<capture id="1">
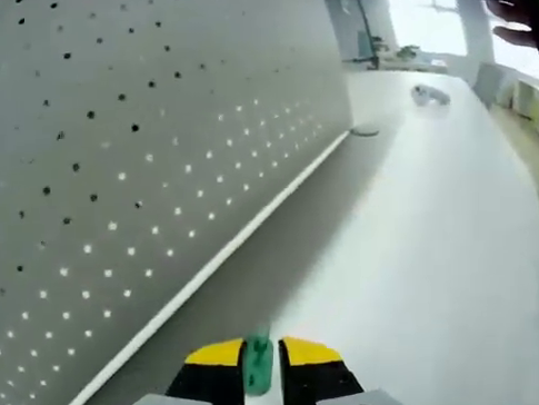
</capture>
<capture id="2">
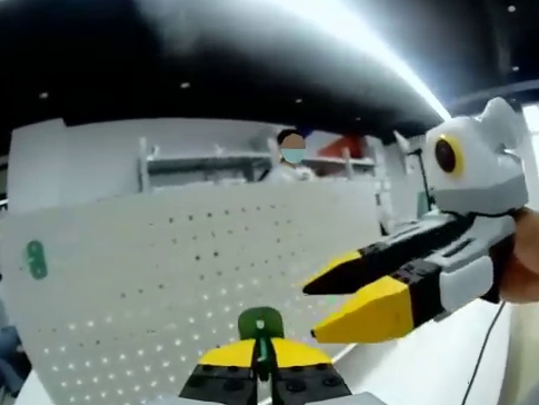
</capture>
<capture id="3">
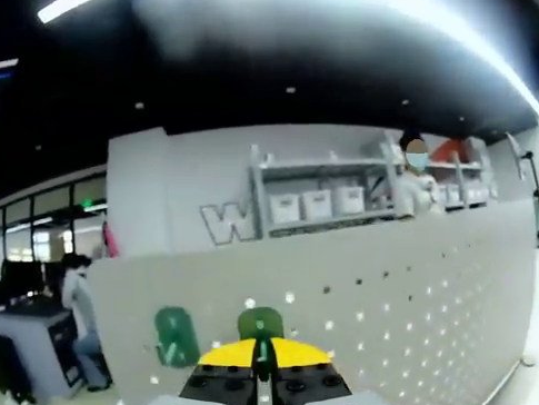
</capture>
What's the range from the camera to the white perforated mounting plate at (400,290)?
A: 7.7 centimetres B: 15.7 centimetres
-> B: 15.7 centimetres
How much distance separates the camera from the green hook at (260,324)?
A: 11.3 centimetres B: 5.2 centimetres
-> A: 11.3 centimetres
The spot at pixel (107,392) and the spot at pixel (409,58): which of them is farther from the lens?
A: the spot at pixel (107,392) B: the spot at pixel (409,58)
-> B: the spot at pixel (409,58)
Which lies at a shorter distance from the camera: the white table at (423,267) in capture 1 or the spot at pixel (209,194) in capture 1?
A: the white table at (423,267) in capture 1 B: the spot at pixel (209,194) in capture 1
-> A: the white table at (423,267) in capture 1
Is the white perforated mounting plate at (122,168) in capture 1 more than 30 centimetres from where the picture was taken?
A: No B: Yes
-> A: No
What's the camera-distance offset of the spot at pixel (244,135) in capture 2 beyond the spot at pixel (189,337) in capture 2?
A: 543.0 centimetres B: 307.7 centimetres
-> B: 307.7 centimetres
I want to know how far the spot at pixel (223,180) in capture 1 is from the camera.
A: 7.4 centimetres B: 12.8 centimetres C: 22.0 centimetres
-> C: 22.0 centimetres
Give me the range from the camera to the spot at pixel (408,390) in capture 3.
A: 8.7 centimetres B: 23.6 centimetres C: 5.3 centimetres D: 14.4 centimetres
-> D: 14.4 centimetres
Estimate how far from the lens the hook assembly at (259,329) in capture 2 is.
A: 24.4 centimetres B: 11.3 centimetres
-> B: 11.3 centimetres
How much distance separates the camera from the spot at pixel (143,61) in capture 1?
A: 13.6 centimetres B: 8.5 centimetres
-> A: 13.6 centimetres
